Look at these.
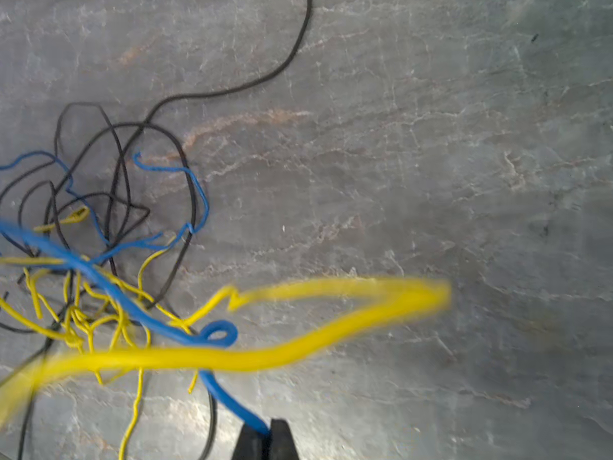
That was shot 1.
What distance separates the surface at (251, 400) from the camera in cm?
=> 21.9 cm
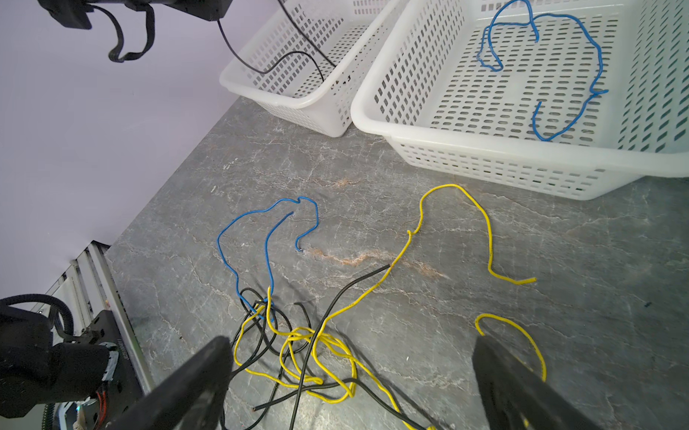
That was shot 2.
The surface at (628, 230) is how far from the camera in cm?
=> 21.0 cm
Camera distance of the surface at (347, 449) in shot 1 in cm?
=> 20.4 cm
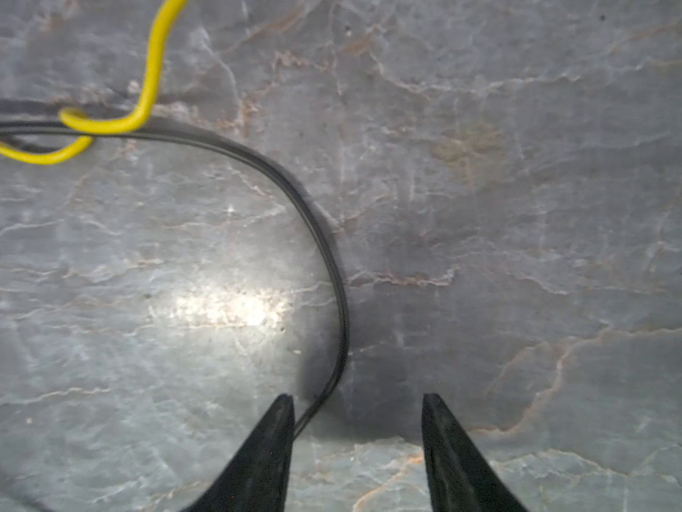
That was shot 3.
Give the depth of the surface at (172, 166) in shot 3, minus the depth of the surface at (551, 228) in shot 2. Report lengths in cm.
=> -14.1 cm
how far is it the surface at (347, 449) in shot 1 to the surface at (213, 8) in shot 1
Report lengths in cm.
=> 33.1 cm
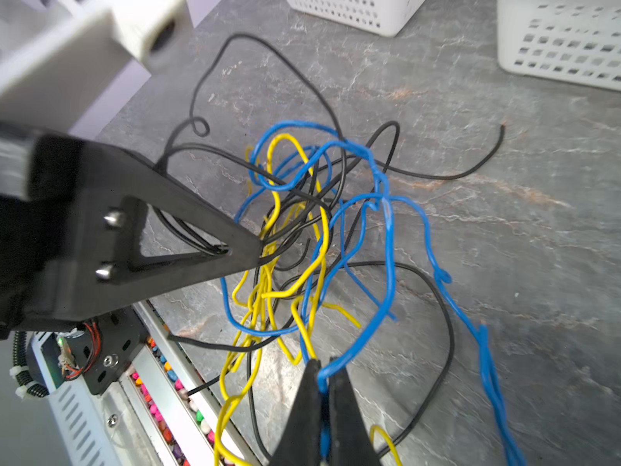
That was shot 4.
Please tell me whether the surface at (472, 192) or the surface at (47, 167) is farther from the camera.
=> the surface at (472, 192)
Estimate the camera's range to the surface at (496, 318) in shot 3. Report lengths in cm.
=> 9.6 cm
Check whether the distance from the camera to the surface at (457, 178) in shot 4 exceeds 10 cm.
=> yep
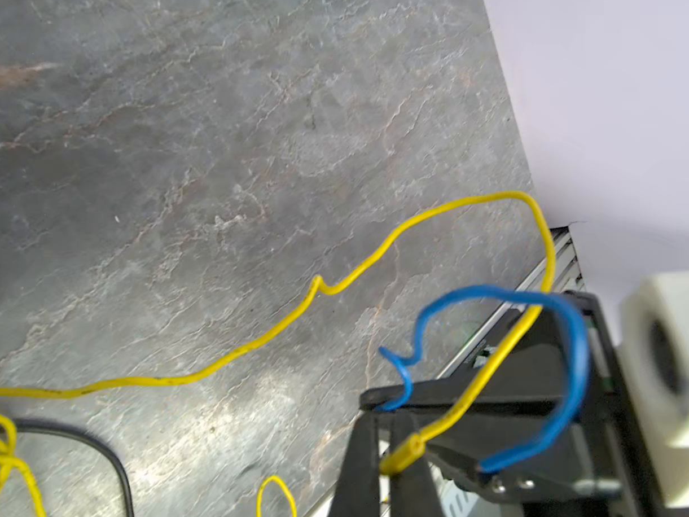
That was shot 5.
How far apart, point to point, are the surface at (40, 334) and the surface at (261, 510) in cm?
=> 16.3 cm
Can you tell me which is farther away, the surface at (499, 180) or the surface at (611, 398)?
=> the surface at (499, 180)
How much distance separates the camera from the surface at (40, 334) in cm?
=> 20.3 cm
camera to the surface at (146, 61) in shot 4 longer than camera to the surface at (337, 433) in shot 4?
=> yep
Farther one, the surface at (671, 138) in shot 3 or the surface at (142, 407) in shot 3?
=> the surface at (142, 407) in shot 3
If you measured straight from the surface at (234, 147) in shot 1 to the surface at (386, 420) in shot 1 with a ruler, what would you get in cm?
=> 20.2 cm
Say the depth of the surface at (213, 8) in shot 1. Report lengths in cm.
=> 29.2 cm
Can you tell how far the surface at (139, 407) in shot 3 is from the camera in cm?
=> 11.3 cm
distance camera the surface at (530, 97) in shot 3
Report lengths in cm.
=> 8.1 cm
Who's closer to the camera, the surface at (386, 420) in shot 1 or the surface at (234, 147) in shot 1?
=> the surface at (386, 420) in shot 1
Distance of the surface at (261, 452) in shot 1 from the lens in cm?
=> 7.7 cm
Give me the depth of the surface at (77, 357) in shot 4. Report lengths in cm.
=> 29.6 cm
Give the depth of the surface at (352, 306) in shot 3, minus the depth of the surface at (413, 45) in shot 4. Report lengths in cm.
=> -20.2 cm
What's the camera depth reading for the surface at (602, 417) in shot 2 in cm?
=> 17.4 cm
